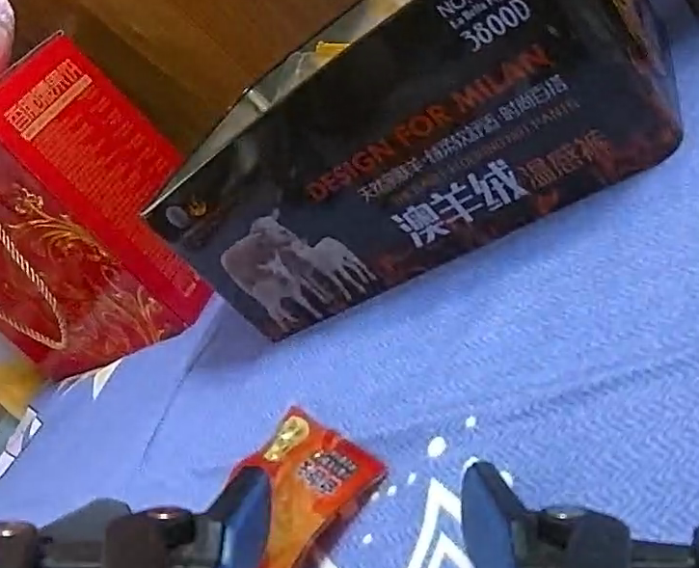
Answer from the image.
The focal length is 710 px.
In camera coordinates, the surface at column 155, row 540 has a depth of 0.086 m.
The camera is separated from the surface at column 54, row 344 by 0.496 m.
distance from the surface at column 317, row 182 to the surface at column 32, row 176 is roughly 0.227 m
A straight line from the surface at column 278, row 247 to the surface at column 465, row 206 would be 0.079 m long.
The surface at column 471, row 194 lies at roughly 0.240 m from the camera.
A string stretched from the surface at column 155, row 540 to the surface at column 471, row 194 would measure 0.179 m.
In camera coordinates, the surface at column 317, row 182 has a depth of 0.256 m.
